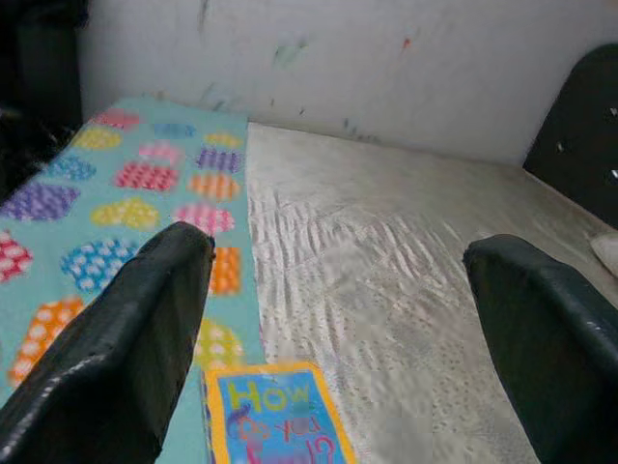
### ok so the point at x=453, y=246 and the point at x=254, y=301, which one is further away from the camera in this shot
The point at x=453, y=246.

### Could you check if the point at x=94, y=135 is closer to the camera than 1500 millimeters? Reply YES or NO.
YES.

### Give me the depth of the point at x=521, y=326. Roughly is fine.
80 millimeters.

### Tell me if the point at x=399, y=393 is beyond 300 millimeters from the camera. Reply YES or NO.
YES.

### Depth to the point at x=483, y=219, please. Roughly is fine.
1109 millimeters.

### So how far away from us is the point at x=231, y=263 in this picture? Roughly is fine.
684 millimeters.

